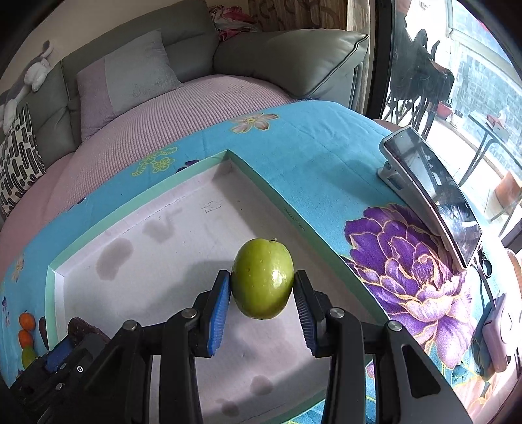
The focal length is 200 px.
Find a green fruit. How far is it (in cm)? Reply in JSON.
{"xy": [261, 276], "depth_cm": 10.6}
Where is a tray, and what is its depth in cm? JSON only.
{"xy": [142, 265], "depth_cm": 16.9}
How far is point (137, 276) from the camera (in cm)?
16.2
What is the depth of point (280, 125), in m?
0.286
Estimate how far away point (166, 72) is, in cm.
46.9
